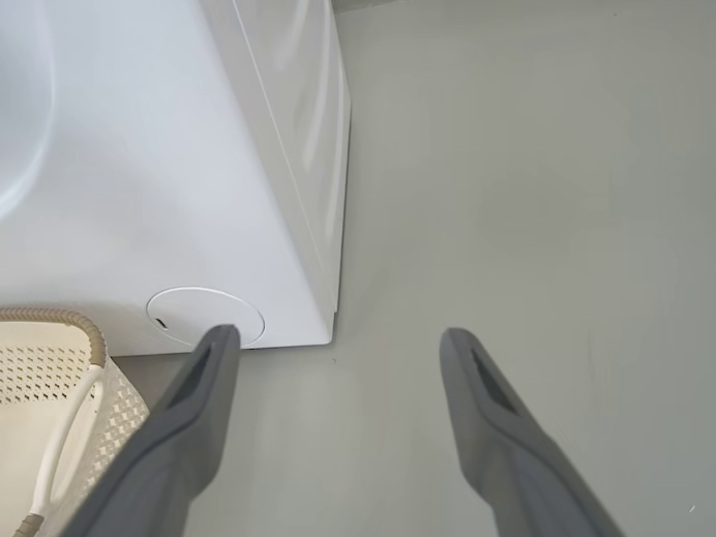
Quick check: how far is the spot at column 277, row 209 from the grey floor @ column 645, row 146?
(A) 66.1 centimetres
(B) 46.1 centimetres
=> (B) 46.1 centimetres
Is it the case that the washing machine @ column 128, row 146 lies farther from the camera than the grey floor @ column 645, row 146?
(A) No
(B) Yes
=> (A) No
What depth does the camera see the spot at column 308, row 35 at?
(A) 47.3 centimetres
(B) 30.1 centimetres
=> (A) 47.3 centimetres
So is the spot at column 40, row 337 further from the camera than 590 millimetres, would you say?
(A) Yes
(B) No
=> (B) No
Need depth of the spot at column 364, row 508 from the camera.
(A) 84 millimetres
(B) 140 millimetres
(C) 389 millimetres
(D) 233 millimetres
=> (C) 389 millimetres
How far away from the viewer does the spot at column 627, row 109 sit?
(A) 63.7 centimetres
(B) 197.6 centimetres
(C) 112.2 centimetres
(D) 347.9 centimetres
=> (A) 63.7 centimetres
